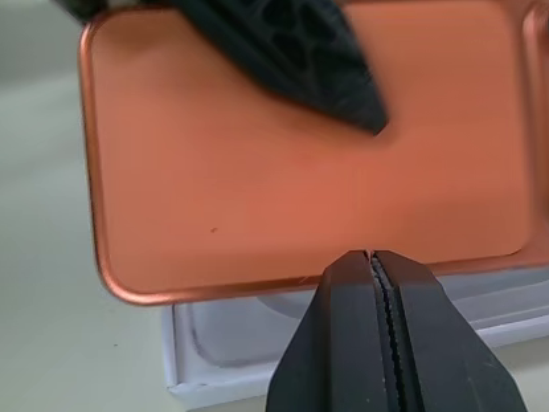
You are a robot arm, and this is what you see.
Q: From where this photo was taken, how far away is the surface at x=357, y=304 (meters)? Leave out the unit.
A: 0.073
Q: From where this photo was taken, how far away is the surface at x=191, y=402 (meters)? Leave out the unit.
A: 0.162
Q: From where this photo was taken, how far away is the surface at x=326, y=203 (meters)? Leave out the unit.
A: 0.120
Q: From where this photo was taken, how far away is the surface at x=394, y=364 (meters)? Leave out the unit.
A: 0.064
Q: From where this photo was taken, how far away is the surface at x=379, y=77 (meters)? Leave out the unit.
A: 0.126
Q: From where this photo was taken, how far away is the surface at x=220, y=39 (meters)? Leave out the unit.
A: 0.123
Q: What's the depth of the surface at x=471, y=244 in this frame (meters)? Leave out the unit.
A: 0.122
